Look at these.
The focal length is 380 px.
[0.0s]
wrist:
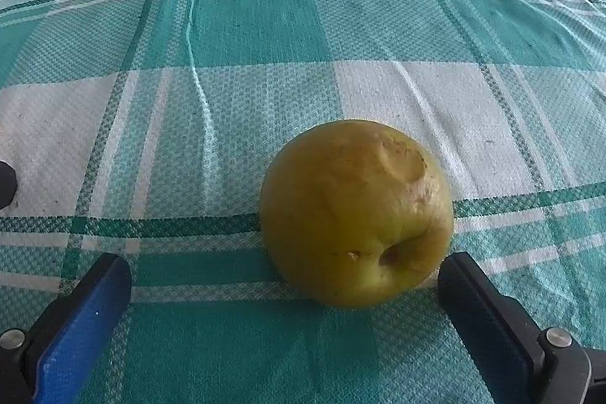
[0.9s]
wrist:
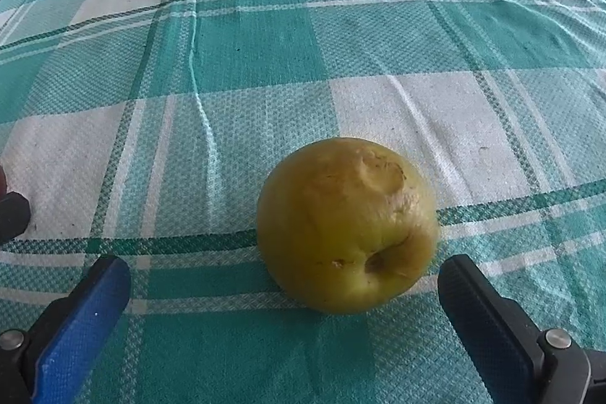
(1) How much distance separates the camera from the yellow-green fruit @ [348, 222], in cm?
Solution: about 9 cm
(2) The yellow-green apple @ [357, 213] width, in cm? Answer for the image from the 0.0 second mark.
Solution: about 5 cm
